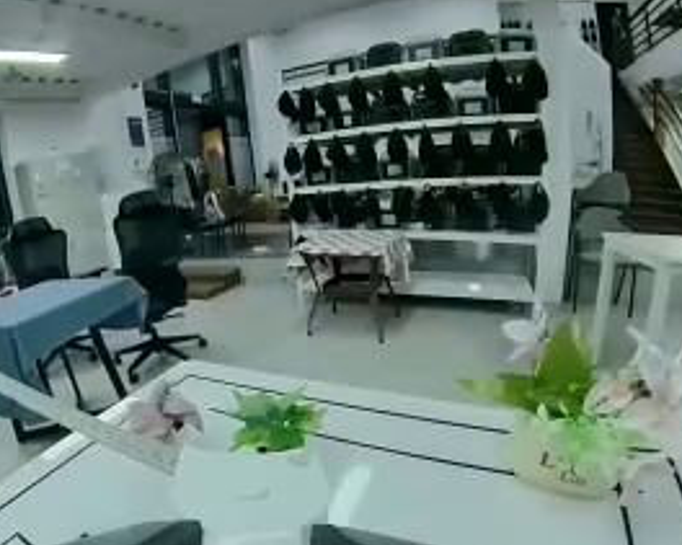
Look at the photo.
1. What's the distance from my viewpoint to the surface at <94, 192> in feet? Reply in plain English.
Roughly 14.3 ft.
2. What distance separates the surface at <577, 455> from the surface at <414, 481> in feet? Reply in plain English.
0.5 ft
3. In this photo, does the surface at <244, 14> lie less than 26 ft from the point the shot was taken from? Return a boolean.
True
4. I'd like the distance from the camera to the surface at <577, 455>. I need it in feet. Reply in plain English.
Close to 0.9 ft.
5. Depth of the surface at <143, 355> from the viewer in feet? Reply in plain English.
Close to 7.7 ft.
6. What is the distance between the camera and the surface at <151, 293> in feet? Reply in plain English.
Close to 7.3 ft.
7. distance the surface at <244, 14> and the surface at <94, 192>
I need it in feet. Reply in plain English.
They're about 9.2 ft apart.
